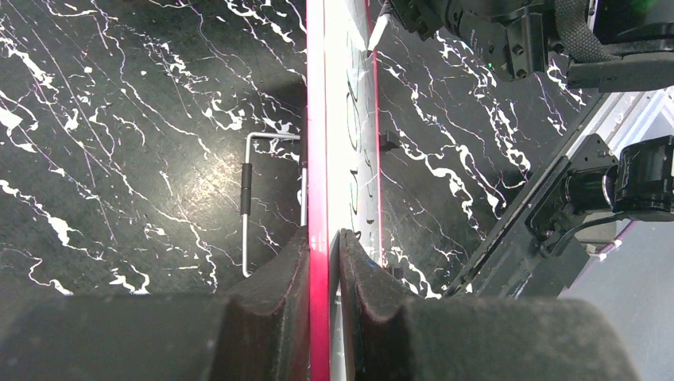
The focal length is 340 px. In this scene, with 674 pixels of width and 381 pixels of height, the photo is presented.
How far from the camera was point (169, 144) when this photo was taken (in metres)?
0.346

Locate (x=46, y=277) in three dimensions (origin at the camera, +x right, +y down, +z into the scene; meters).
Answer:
(-0.255, 0.075, 0.304)

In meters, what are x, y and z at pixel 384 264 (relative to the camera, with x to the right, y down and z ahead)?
(0.062, 0.083, 0.401)

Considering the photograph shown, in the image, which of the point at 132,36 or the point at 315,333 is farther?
the point at 132,36

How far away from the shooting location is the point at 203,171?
35.3 cm

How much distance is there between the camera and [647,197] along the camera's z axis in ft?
1.210

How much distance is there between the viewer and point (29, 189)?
308mm

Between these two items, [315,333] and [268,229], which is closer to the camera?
[315,333]

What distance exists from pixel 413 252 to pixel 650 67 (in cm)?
28.0

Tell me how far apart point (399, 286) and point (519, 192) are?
460mm

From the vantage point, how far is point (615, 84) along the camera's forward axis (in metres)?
0.199

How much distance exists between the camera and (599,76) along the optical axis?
0.198 meters

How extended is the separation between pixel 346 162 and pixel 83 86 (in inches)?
12.67

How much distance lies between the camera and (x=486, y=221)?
0.450m

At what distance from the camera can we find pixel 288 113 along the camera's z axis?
0.386 metres

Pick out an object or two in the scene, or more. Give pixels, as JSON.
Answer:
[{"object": "metal stand wire", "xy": [246, 198]}]

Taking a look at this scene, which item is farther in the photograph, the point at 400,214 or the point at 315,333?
the point at 400,214

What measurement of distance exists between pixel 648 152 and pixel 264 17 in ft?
1.496
